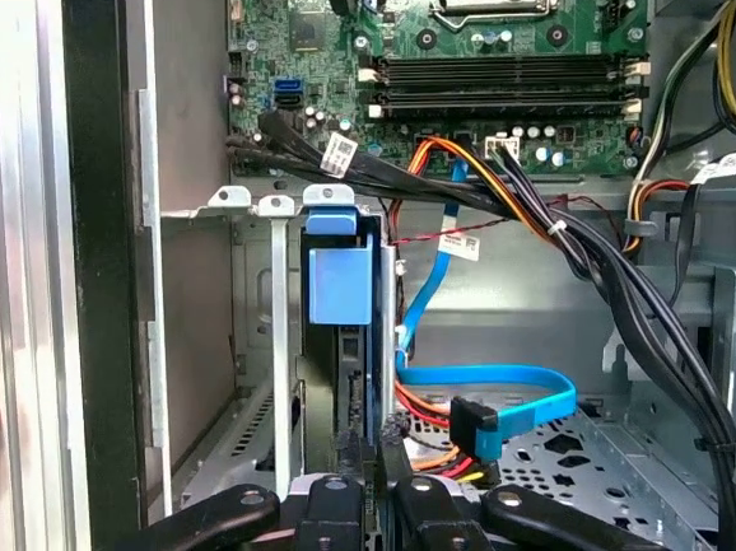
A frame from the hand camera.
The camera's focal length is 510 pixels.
The width across the smooth blue plastic latch at 340,284 works out to 21 millimeters.
Between the board at 289,36 and the smooth blue plastic latch at 340,284, the one closer to the camera is the smooth blue plastic latch.
The segment joining the board at 289,36 and the smooth blue plastic latch at 340,284 has a length of 194 millimeters.
